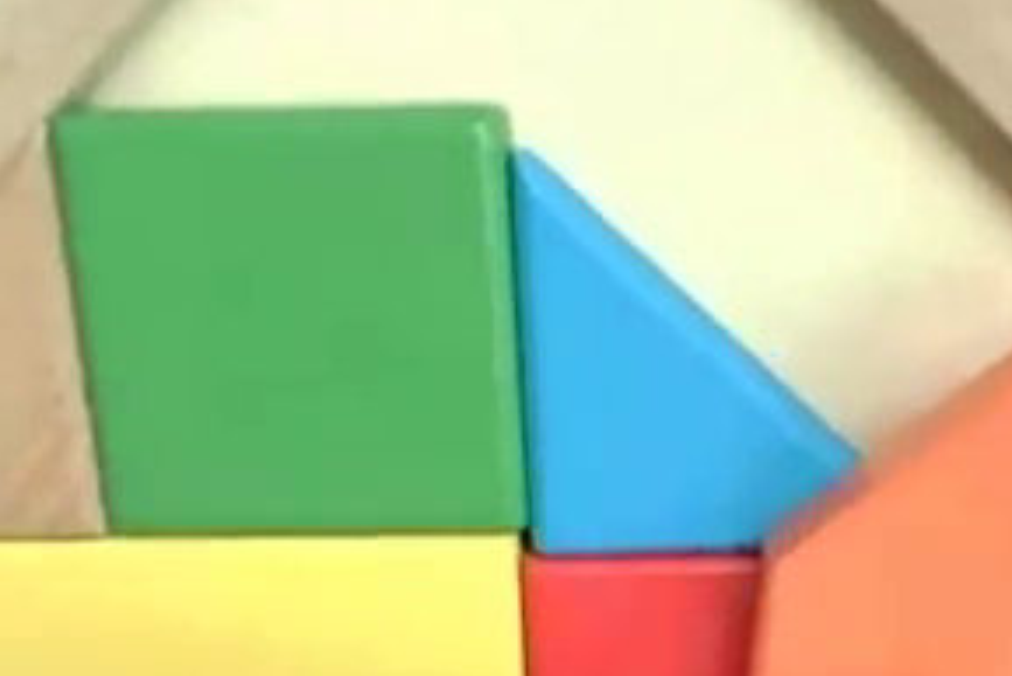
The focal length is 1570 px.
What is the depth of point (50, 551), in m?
0.13
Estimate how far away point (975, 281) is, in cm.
13.4
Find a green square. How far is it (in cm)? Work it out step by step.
Pixel: (288, 267)
Edge pixels: (80, 322), (511, 318)
Apparent span = √((511 − 80)² + (322 − 318)²) = 431 px
Real span ≈ 3.5 cm
Depth = focal length × real span ÷ apparent span = 1570 × 3.5 ÷ 431 = 12.7 cm
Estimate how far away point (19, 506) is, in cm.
13.3
